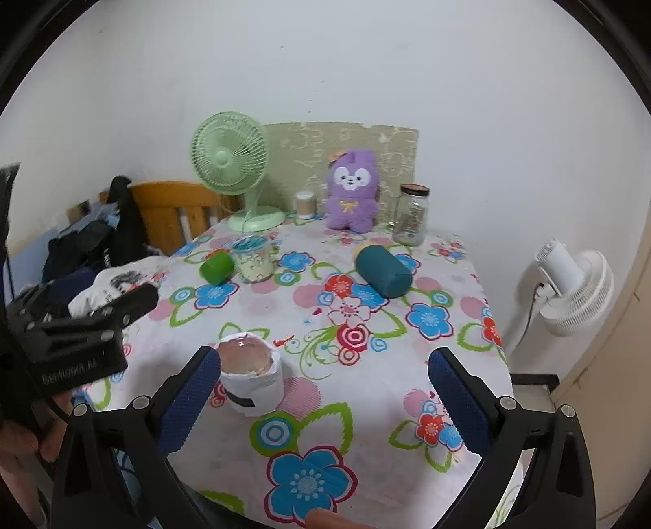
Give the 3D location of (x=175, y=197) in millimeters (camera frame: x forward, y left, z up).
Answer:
(814, 575, 312)

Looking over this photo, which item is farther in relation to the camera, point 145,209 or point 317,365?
point 145,209

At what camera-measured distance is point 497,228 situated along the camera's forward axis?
2.027ft

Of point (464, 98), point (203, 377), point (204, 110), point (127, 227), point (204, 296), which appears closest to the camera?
point (203, 377)

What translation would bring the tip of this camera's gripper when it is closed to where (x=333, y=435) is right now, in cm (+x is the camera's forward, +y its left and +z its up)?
(9.3, -0.8, -12.6)

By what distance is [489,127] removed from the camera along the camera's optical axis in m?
0.477

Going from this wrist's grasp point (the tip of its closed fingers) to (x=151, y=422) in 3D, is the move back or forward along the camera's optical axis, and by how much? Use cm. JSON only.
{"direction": "back", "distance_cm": 7.4}

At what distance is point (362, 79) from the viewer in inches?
20.05

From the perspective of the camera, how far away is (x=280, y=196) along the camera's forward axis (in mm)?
761

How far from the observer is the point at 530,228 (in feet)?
1.889

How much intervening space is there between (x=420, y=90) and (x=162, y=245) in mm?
1171

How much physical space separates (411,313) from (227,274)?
33.6 cm

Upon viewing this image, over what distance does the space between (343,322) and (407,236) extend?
1.019 feet

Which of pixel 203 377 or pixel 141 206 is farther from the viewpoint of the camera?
pixel 141 206

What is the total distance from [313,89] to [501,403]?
75.7 centimetres

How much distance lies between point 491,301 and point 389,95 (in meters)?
0.743

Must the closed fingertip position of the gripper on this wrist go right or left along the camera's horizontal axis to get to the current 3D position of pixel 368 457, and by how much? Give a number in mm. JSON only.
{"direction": "right", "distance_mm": 43}

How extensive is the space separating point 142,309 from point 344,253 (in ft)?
1.487

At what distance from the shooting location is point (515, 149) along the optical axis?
18.90 inches

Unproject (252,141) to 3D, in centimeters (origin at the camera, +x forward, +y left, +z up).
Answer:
(49.6, 16.3, 31.2)

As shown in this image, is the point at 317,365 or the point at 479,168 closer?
the point at 317,365

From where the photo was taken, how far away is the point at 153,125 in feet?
2.266

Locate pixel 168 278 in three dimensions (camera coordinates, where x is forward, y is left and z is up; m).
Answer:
(0.463, 0.333, -0.001)

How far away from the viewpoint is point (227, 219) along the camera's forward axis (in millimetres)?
733

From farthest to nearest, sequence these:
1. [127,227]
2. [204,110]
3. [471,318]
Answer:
1. [127,227]
2. [204,110]
3. [471,318]

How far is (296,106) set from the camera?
593mm

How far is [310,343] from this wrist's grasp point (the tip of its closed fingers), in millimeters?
211
